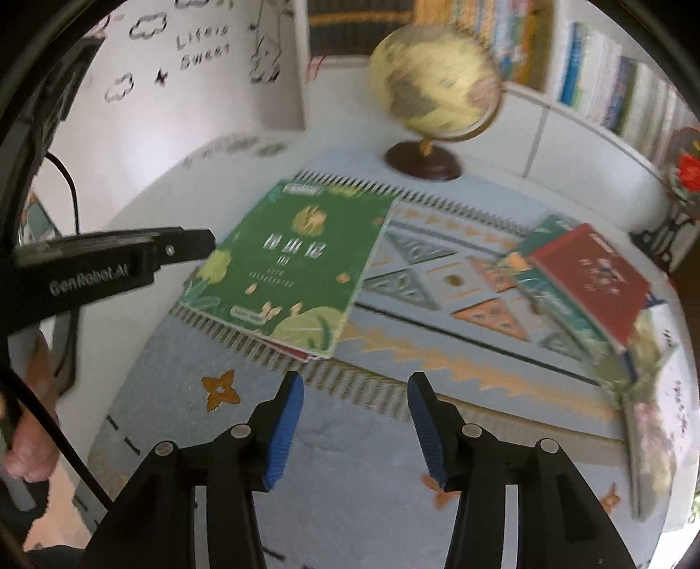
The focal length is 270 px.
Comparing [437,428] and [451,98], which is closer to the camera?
[437,428]

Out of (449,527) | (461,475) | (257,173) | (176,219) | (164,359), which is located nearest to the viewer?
(461,475)

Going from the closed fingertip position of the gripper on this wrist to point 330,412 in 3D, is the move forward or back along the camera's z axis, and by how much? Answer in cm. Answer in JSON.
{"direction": "forward", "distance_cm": 7.6}

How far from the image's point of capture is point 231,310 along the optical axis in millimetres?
253

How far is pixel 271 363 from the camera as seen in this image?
0.23 m

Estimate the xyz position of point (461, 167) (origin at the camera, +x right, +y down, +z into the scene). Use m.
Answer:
(0.192, -0.253, 0.404)

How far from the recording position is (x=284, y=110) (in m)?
1.72

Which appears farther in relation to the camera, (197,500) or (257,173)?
(257,173)

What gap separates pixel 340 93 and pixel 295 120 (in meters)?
1.97

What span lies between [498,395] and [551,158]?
0.48 m

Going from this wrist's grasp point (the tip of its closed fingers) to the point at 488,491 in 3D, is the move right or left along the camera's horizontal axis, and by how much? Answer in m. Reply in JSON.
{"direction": "right", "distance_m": 0.033}

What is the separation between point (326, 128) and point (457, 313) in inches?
20.34

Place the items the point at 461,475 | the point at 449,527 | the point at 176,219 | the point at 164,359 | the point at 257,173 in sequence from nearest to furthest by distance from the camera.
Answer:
the point at 461,475 → the point at 449,527 → the point at 164,359 → the point at 176,219 → the point at 257,173

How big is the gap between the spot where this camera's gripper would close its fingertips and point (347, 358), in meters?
0.10

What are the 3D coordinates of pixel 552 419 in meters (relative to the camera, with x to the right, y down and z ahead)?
(0.184, 0.101, 0.184)

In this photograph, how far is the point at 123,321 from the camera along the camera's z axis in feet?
0.85

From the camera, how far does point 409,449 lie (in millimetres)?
186

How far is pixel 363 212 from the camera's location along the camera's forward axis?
1.038 feet

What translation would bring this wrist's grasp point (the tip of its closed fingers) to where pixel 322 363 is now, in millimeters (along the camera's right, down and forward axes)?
(-27, 10, 100)

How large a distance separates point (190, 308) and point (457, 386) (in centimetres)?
28.5

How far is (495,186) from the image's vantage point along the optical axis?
15.58 inches

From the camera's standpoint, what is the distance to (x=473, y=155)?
0.44 m

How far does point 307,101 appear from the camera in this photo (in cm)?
46.3

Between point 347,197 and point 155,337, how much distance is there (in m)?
0.30

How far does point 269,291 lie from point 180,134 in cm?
155.9

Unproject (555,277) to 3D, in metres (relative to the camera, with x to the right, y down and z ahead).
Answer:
(0.243, -0.039, 0.256)

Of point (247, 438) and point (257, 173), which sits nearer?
point (247, 438)
